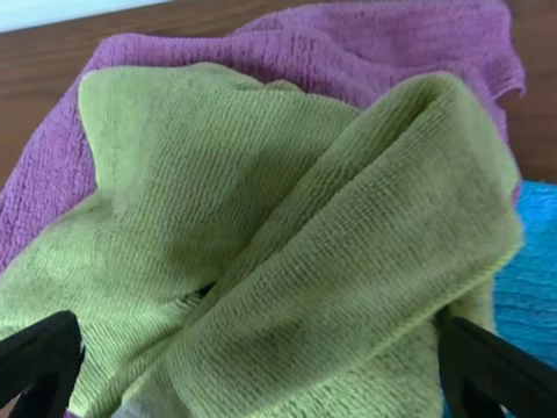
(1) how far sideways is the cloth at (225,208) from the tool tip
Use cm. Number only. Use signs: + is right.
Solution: -1.1
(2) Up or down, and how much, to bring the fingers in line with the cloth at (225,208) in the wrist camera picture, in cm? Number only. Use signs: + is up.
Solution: 1.4
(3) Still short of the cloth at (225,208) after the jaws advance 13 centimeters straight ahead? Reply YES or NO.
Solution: NO
